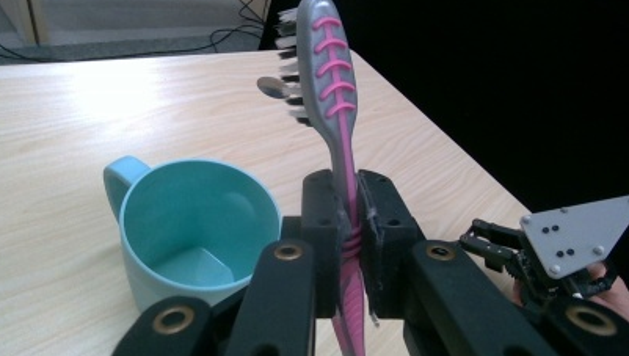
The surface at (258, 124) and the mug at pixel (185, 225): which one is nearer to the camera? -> mug at pixel (185, 225)
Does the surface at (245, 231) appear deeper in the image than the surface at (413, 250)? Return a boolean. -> True
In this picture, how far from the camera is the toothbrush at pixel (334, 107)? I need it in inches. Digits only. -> 3.6
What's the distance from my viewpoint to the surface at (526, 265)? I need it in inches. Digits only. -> 12.2
